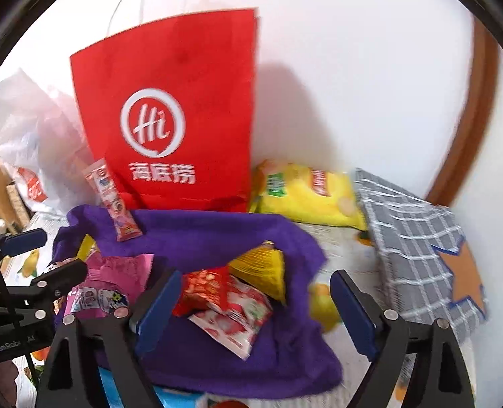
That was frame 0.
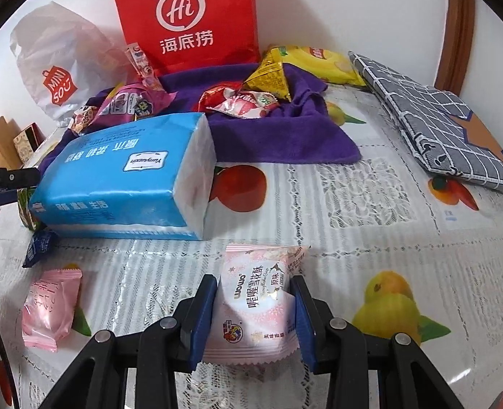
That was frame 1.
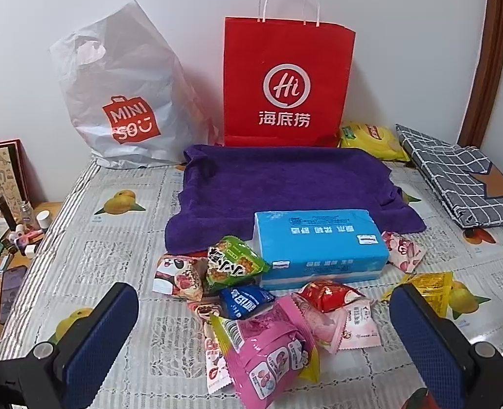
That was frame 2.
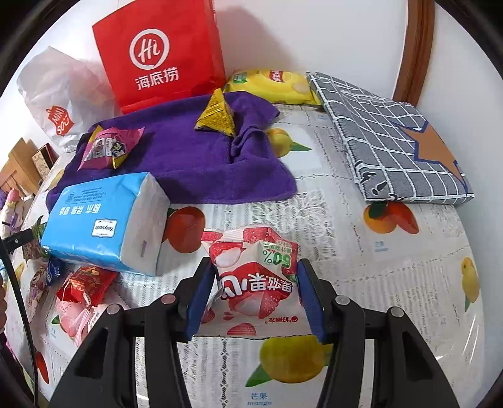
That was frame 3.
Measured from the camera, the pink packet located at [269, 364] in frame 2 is 213 mm away.
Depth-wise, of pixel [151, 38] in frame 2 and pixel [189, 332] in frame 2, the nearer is pixel [189, 332] in frame 2.
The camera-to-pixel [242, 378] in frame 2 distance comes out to 215 mm.
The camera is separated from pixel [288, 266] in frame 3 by 105 mm.
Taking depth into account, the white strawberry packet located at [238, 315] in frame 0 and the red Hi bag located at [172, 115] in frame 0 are 210 mm apart.
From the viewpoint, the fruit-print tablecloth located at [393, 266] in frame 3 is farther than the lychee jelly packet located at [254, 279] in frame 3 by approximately 53 mm.
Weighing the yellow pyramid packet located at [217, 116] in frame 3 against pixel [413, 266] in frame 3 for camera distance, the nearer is pixel [413, 266] in frame 3.
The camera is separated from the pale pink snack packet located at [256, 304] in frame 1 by 91 mm.
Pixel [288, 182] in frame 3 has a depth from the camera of 200 mm.
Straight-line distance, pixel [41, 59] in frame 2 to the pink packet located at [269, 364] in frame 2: 754 mm.
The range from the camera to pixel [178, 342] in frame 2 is 284 mm.
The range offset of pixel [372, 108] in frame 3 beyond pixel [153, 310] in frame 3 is 236 mm.
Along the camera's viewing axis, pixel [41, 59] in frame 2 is 519 mm out.
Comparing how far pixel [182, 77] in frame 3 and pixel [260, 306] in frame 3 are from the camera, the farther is pixel [182, 77] in frame 3.
